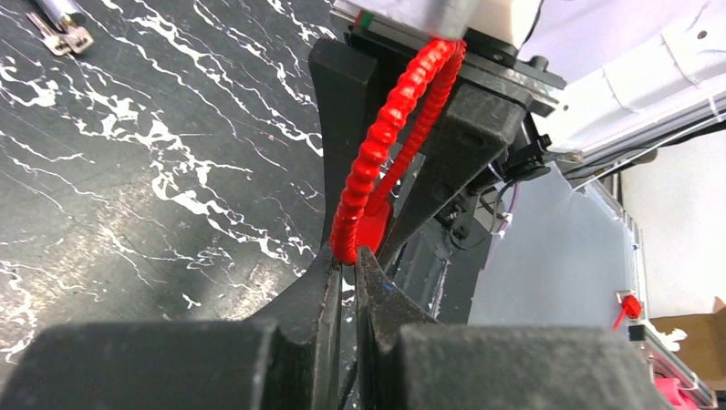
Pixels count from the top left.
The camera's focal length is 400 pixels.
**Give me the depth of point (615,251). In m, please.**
Estimated at 0.817 m.

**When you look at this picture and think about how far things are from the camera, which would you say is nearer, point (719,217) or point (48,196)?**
Point (48,196) is closest.

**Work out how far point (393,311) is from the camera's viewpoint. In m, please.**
0.084 m or so.

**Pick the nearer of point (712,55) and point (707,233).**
I'd say point (712,55).

